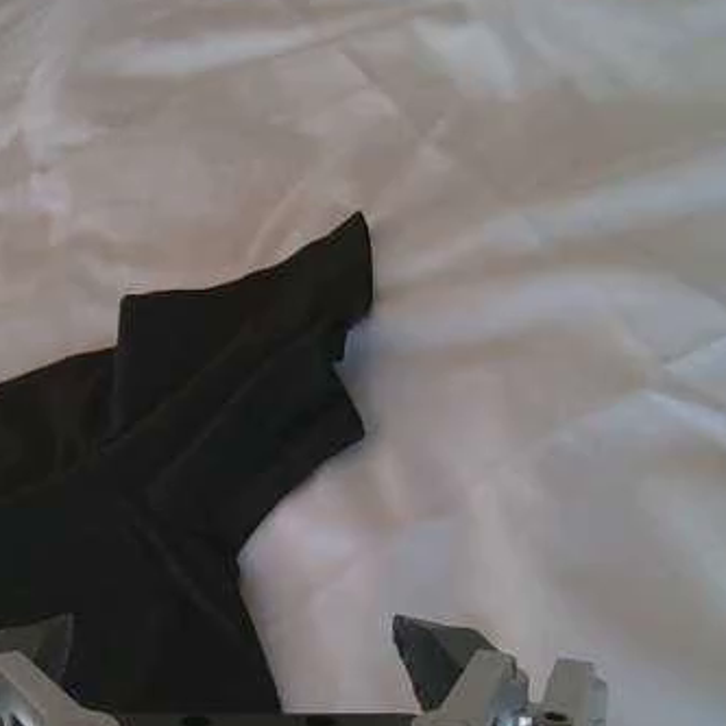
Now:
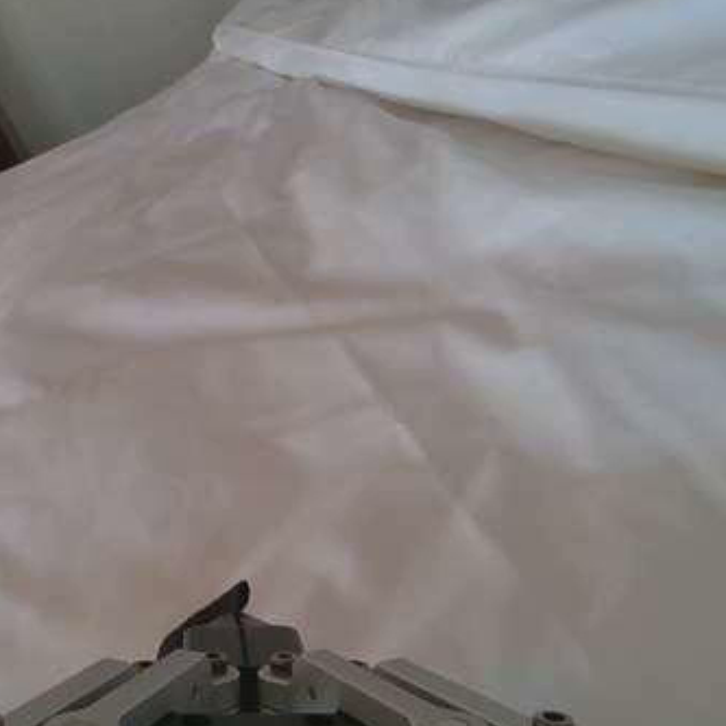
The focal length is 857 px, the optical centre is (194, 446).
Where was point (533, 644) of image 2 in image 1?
[458, 194]
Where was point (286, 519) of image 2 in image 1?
[304, 173]
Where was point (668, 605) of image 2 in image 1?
[541, 157]
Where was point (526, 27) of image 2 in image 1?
out of view
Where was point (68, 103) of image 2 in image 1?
out of view
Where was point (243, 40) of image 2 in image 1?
out of view
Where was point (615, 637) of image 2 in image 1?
[507, 179]
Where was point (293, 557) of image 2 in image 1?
[309, 193]
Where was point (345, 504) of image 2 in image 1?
[345, 154]
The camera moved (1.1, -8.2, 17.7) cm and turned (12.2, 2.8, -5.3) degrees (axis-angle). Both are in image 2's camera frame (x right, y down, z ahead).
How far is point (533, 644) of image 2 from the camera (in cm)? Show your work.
Same point in image 1: (458, 194)
Lens distortion: small
With the camera's turn undone = (458, 194) rotated by (-12.2, -2.8, 5.3) degrees = (417, 407)
Parallax in y = 407 − 644 = -237 px
Pixels from centre = 407 − 446 = -39 px
Depth = (focal length × move down − pixels from centre × move ahead) / parallax = (857 × (-8.2) − (-39) × 17.7) / (-237) = (-7027.4 − (-690.3)) / (-237) = -6337.1 / (-237) = 26.7 cm
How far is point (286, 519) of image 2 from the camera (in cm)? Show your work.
Same point in image 1: (304, 173)
Lens distortion: small
With the camera's turn undone = (304, 173) rotated by (-12.2, -2.8, 5.3) degrees = (273, 373)
Parallax in y = 373 − 519 = -146 px
Pixels from centre = 373 − 446 = -73 px
Depth = (focal length × move down − pixels from centre × move ahead) / parallax = (857 × (-8.2) − (-73) × 17.7) / (-146) = (-7027.4 − (-1292.1)) / (-146) = -5735.3 / (-146) = 39.3 cm
